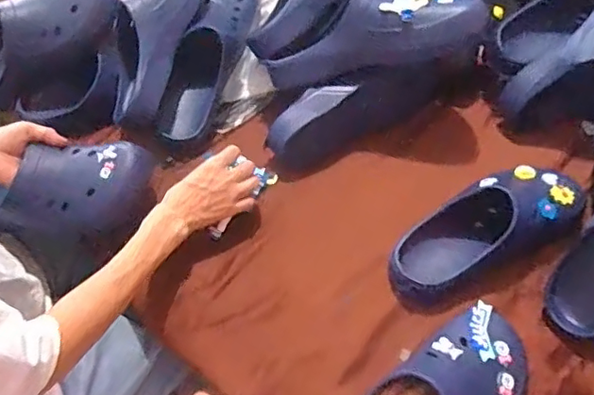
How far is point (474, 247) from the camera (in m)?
0.635
